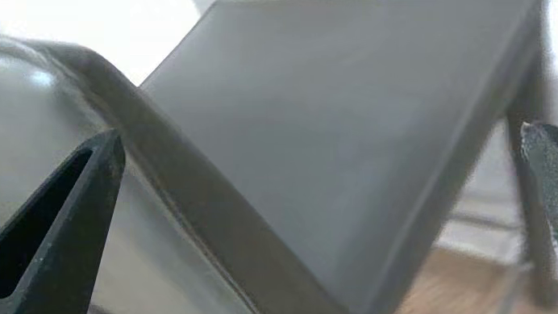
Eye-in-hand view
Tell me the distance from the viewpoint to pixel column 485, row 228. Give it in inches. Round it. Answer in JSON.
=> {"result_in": 38}
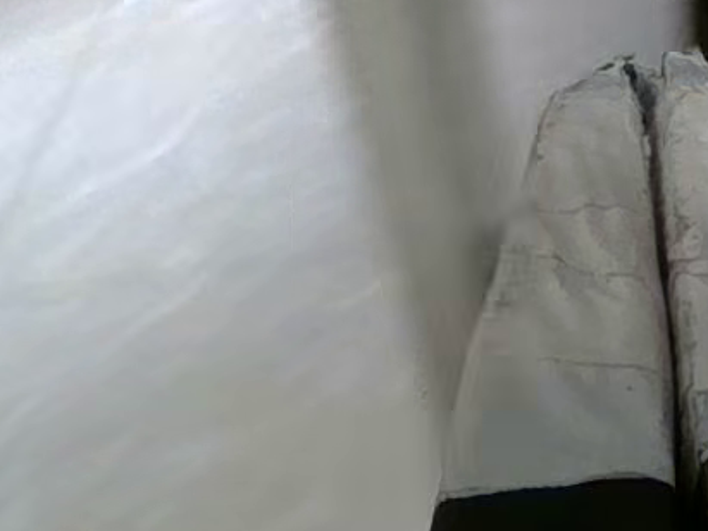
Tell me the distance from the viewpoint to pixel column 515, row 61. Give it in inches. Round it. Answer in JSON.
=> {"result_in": 63}
